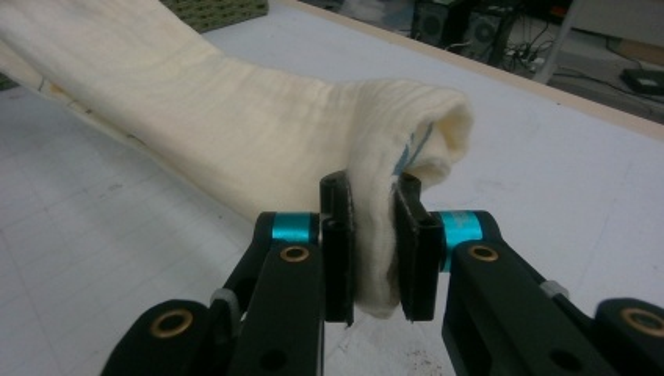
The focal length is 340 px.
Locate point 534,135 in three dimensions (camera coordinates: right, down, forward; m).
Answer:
(0.172, -0.044, 0.286)

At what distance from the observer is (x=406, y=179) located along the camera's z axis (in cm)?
9.4

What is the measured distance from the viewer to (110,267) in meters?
0.190

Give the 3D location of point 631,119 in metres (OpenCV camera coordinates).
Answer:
(0.299, -0.067, 0.337)

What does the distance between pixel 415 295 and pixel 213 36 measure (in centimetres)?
44.2

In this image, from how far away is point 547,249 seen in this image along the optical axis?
8.04 inches

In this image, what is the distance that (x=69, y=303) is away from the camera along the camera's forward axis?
0.174 m

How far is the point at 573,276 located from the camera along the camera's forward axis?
0.191 metres

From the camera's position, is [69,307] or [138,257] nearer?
[69,307]

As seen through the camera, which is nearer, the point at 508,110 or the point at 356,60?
the point at 508,110

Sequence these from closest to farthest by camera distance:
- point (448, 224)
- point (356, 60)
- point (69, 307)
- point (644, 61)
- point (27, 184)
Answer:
point (448, 224) < point (69, 307) < point (27, 184) < point (356, 60) < point (644, 61)

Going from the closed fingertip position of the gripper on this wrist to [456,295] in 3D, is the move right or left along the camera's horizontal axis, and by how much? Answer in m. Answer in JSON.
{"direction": "right", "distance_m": 0.017}

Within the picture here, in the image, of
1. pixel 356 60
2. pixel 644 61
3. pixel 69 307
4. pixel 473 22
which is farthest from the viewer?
pixel 644 61

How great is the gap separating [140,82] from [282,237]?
13.5cm

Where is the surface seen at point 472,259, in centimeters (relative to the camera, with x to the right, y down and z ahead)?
(2.8, 1.4, 6.7)

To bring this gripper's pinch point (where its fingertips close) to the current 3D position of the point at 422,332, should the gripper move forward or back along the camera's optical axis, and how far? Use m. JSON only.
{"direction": "forward", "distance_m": 0.055}

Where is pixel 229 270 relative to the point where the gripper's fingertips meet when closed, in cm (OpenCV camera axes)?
(-6.6, 4.0, 7.8)

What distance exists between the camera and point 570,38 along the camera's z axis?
2182mm

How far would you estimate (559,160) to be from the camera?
10.38 inches

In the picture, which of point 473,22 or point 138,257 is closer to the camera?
point 138,257

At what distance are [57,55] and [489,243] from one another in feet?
0.691

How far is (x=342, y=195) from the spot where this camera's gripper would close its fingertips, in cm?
2.4

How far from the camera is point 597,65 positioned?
190.1cm

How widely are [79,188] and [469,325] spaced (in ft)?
0.862

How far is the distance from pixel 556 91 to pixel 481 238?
1.283ft

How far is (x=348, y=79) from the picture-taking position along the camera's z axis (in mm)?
351

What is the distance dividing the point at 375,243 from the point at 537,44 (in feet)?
7.966
